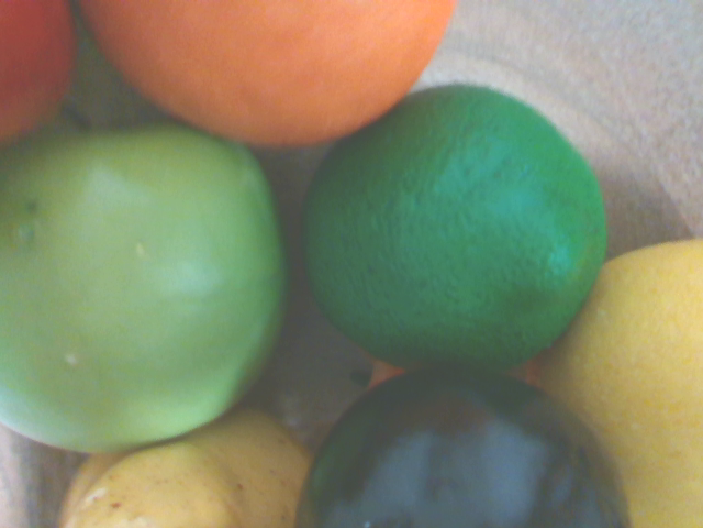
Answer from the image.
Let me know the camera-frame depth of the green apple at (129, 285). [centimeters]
14

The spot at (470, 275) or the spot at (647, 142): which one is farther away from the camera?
spot at (647, 142)

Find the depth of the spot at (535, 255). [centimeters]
14

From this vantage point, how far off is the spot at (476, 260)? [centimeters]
14

